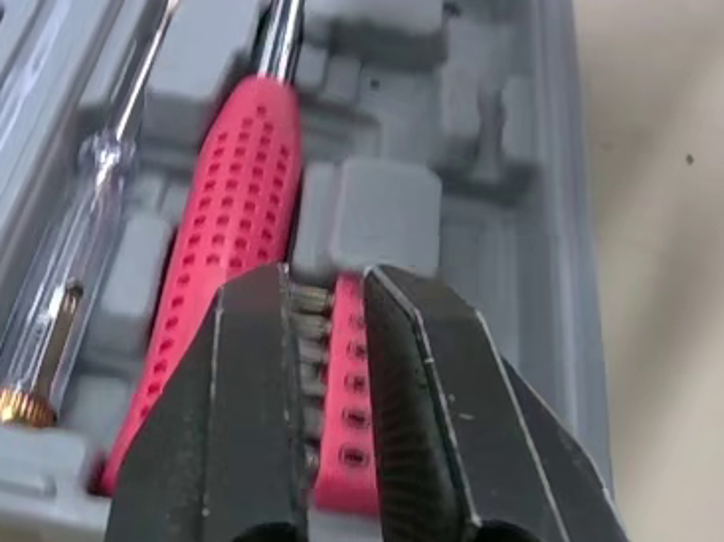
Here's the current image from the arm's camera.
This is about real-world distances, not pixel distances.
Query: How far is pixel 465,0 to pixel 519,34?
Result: 0.019 m
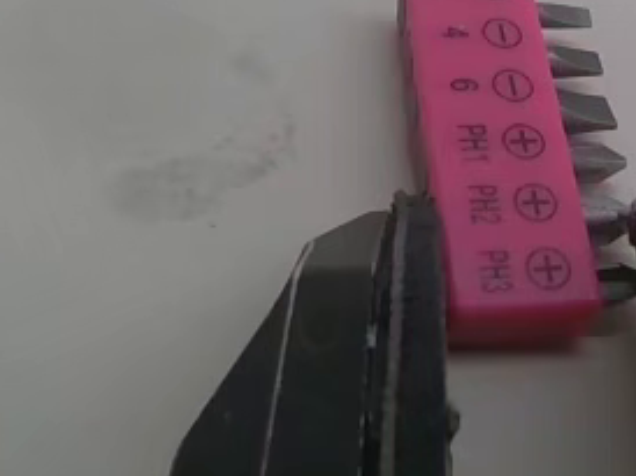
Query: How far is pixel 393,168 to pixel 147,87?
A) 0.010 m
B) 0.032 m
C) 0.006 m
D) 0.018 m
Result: B) 0.032 m
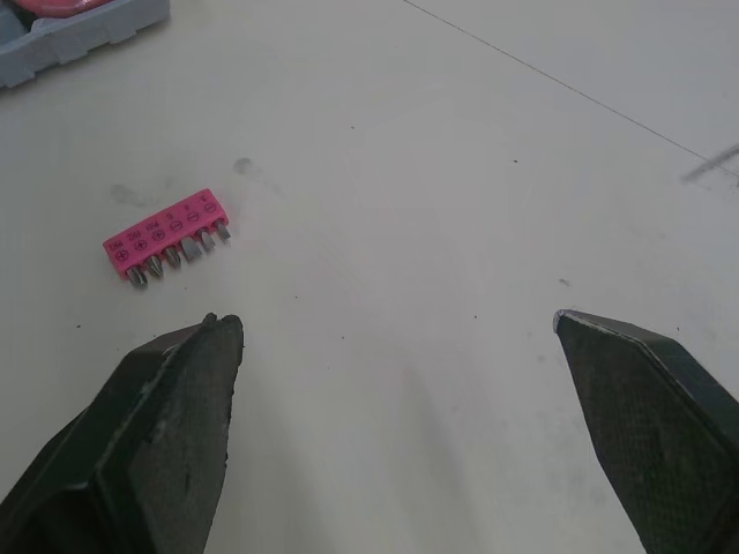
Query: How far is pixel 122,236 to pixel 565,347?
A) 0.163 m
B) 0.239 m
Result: A) 0.163 m
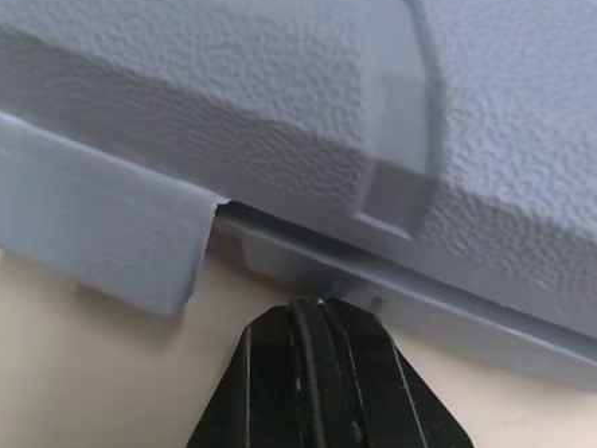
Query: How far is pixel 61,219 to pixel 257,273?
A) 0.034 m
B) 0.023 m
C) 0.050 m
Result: A) 0.034 m
